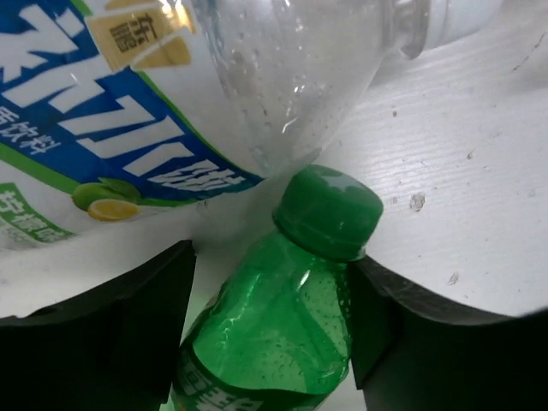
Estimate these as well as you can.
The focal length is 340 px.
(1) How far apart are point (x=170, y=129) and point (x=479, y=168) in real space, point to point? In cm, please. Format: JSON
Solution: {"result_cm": 12.2}
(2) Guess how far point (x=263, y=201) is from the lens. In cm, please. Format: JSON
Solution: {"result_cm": 14.0}
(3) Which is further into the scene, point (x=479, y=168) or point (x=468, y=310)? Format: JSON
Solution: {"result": "point (x=479, y=168)"}
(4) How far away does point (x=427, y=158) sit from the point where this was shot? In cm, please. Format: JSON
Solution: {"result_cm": 13.0}
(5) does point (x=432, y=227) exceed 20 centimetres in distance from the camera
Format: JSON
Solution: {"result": false}
